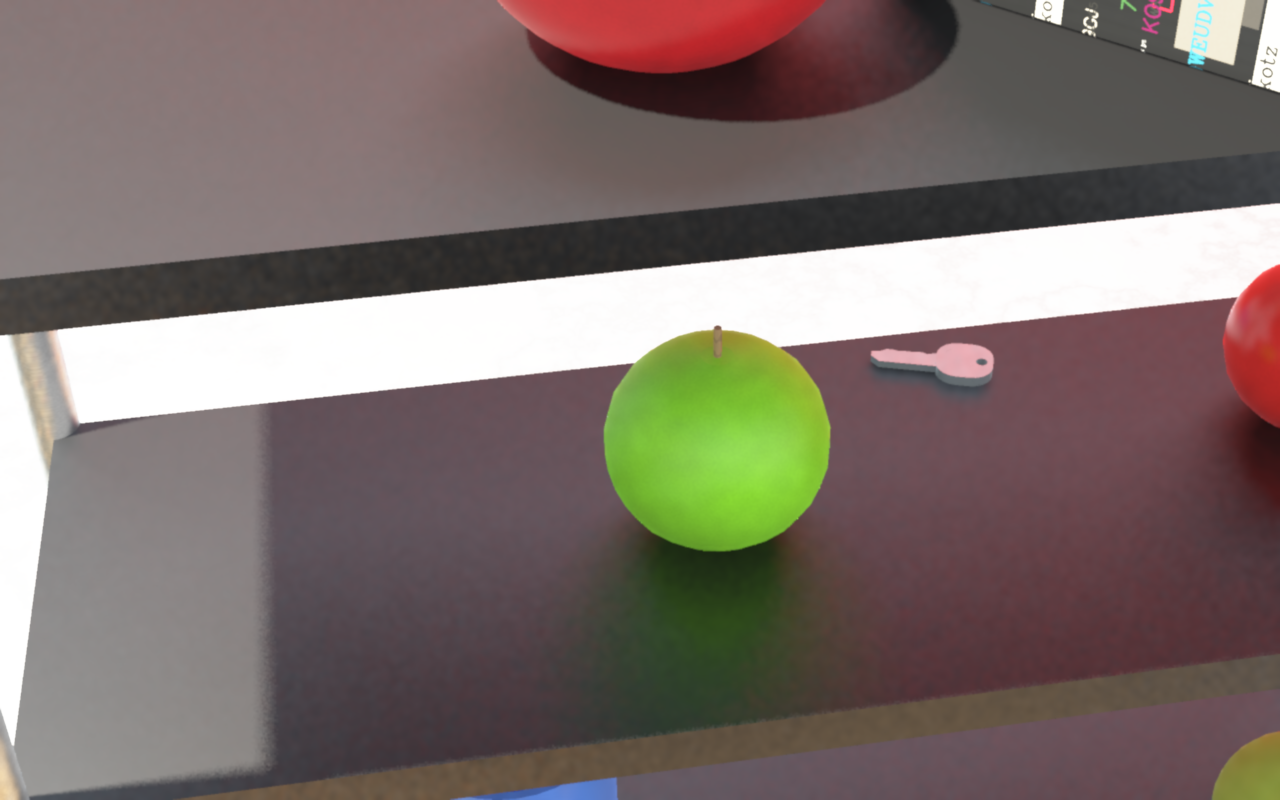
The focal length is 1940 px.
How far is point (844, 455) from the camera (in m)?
0.64
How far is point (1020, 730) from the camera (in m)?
0.77
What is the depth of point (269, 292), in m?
0.43
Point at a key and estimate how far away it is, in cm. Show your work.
Pixel: (943, 363)
Edge pixels: (871, 356), (992, 367)
Size in pixels = sqrt((992 - 871)**2 + (367 - 356)**2) = 121 px
Actual size ~ 4.2 cm
Depth = focal length * actual size / size in pixels = 1940 * 4.2 / 121 = 67.3 cm
